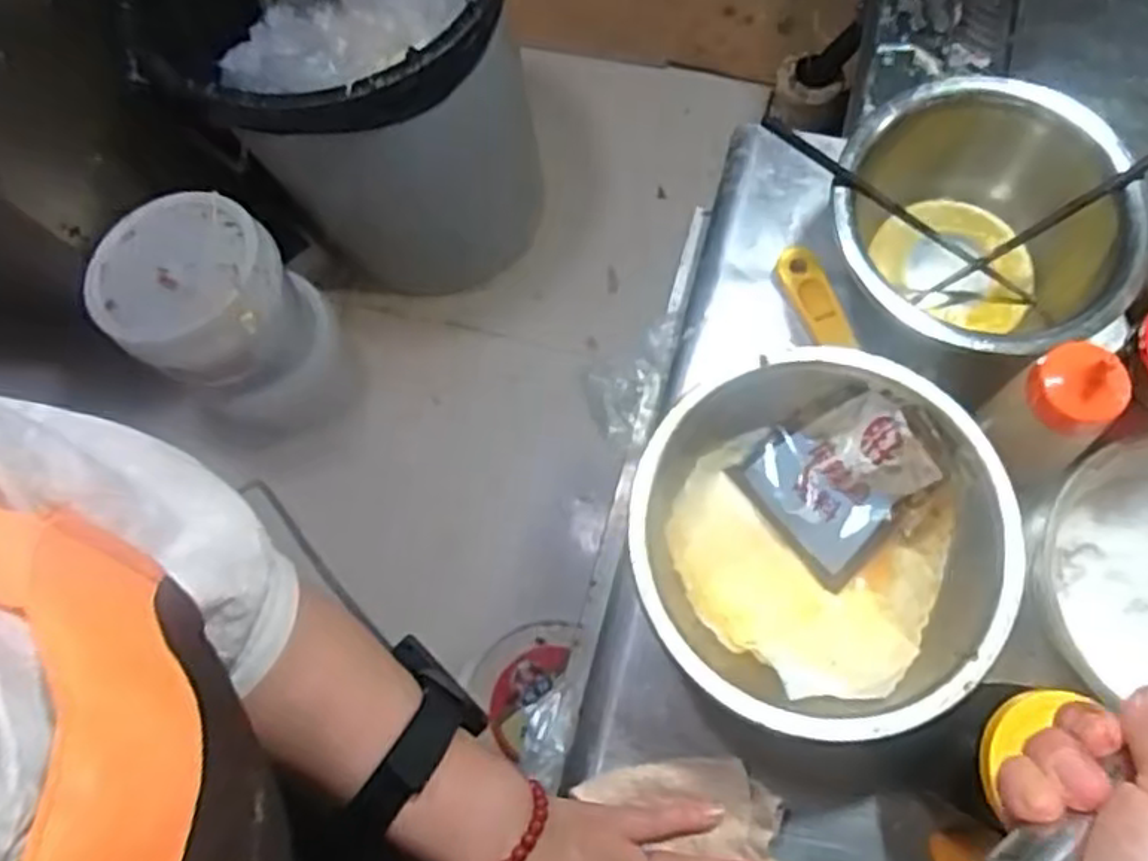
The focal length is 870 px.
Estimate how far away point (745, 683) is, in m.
0.485
